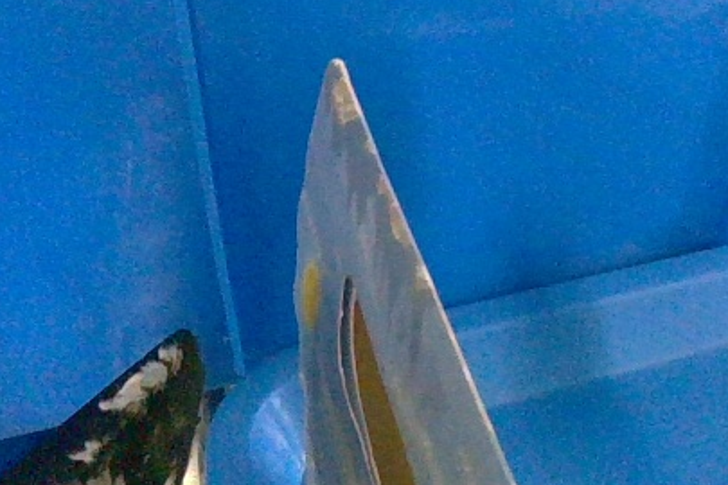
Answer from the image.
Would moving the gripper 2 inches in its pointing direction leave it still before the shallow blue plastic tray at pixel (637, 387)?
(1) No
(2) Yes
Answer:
(2) Yes
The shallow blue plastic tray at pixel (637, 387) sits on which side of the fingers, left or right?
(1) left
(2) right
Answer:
(2) right
